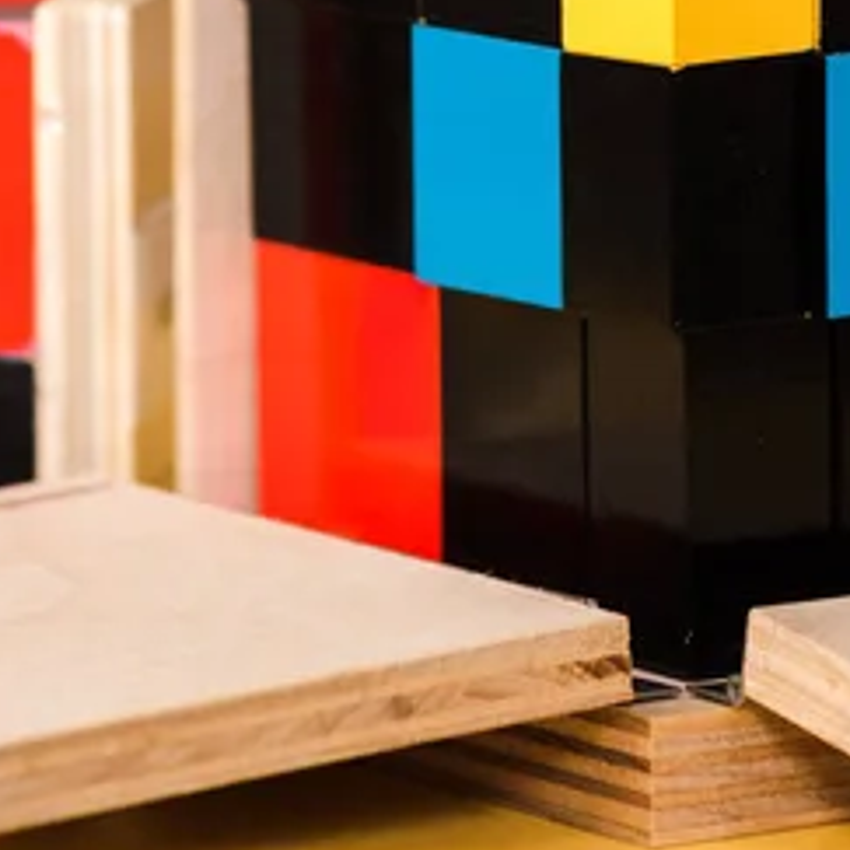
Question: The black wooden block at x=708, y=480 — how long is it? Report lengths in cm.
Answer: It comes to about 4.2 centimetres.

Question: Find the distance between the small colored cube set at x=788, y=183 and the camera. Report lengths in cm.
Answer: The depth is 72.9 centimetres.

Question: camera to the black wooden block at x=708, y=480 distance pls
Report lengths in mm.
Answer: The black wooden block at x=708, y=480 sits about 725 millimetres away.

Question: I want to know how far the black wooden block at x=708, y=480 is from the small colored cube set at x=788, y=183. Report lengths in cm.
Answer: They're about 3.7 centimetres apart.

